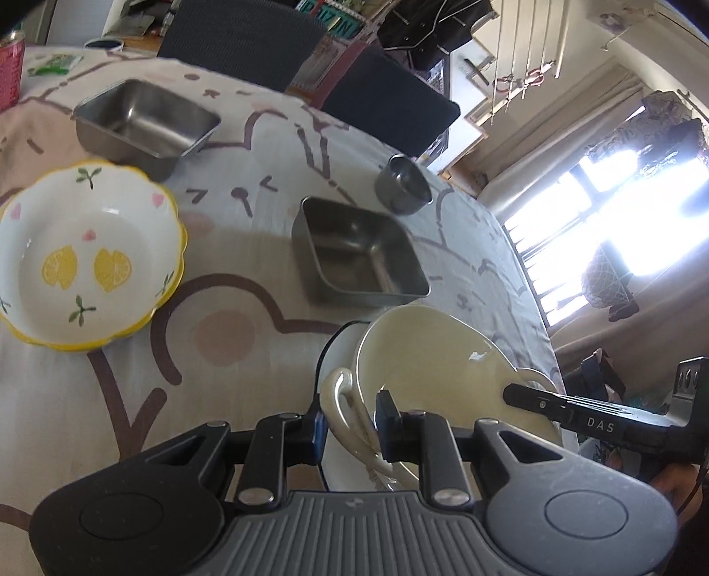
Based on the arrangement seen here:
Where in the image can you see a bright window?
(621, 222)

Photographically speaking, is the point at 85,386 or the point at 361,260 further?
the point at 361,260

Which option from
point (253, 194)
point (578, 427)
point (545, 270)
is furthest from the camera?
point (545, 270)

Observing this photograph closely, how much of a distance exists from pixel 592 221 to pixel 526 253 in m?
0.699

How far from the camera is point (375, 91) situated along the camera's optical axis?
823 millimetres

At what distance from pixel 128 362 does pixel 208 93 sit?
14.98 inches

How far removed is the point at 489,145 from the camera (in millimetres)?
2580

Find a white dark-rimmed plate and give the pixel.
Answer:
(339, 355)

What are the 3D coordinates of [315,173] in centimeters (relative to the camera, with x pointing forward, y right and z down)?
(38.8, -4.8, -19.0)

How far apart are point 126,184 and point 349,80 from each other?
34.57 inches

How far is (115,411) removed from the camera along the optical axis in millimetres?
160

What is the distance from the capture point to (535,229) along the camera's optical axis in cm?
257.2

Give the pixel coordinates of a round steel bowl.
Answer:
(403, 186)

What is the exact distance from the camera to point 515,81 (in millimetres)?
1587

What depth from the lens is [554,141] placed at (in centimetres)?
208.3

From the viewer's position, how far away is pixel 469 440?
0.302 feet

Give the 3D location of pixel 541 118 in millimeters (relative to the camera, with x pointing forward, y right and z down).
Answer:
(2221, 1713, -1875)

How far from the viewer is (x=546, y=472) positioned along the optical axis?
0.062 meters

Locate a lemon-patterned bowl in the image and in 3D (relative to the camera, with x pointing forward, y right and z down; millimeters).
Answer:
(84, 257), at (173, -189, -47)

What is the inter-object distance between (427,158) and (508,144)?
40.83 inches

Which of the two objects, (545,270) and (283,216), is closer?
(283,216)

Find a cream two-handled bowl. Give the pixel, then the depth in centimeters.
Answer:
(434,355), 21.8 centimeters
